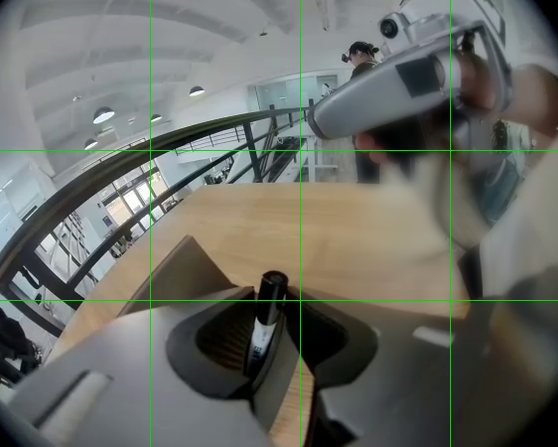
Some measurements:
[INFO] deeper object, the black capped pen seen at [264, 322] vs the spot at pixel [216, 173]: spot at pixel [216, 173]
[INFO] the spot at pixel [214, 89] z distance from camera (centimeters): 356.1
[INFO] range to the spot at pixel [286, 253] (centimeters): 26.6
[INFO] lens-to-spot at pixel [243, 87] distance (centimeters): 363.5
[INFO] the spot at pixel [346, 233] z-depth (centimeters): 28.4
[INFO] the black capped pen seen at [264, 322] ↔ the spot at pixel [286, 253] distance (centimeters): 16.9
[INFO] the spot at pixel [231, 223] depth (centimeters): 35.6
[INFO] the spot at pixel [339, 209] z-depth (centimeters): 34.8
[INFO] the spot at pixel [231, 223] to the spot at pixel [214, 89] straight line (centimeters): 571.5
